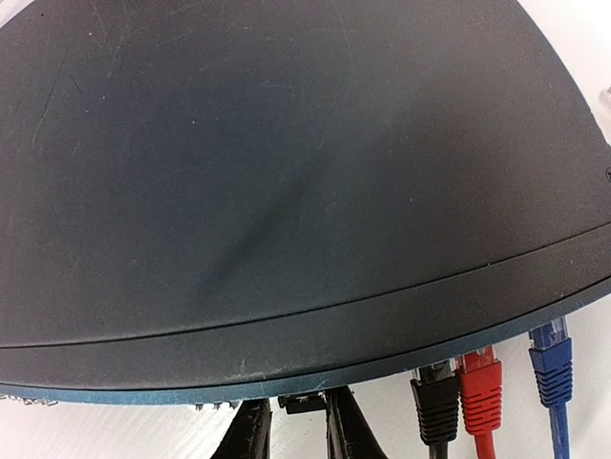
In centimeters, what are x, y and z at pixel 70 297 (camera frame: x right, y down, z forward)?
(-7.7, 2.3, 9.0)

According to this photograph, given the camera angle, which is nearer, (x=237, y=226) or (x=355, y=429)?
(x=355, y=429)

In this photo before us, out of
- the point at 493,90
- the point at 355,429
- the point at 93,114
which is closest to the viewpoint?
the point at 355,429

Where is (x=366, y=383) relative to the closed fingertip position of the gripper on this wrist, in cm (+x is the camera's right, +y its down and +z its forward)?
(2.6, 0.5, 1.9)

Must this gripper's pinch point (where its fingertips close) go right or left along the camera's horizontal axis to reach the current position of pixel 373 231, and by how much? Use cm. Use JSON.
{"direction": "right", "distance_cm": 2.0}

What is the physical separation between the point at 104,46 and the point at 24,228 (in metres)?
0.09

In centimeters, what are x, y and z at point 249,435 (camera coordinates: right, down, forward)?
(-1.1, 4.7, 6.5)

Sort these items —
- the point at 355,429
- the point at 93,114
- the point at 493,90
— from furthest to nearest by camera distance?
the point at 93,114 > the point at 493,90 > the point at 355,429

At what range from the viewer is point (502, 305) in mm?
72

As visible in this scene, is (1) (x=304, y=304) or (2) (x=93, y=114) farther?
(2) (x=93, y=114)

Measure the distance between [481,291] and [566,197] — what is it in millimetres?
42

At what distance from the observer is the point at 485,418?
0.08 metres

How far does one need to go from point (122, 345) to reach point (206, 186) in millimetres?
53

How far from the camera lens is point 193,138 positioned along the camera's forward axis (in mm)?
96

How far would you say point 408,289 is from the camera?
0.252ft

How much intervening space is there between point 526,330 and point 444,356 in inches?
0.98

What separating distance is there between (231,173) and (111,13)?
0.13 meters

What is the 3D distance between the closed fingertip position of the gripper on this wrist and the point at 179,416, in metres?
0.06

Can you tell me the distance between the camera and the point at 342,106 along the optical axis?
0.09 m

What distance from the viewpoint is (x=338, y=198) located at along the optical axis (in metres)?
0.09

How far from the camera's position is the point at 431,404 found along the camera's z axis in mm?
81

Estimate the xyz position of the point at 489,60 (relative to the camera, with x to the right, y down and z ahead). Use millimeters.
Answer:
(65, -58, 89)

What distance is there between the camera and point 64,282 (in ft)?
0.30

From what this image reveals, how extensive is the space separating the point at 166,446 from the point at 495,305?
140mm

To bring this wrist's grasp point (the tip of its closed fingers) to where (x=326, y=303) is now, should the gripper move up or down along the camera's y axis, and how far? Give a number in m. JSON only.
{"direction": "up", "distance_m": 0.034}

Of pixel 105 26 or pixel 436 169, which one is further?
pixel 105 26

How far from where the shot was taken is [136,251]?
0.295 ft
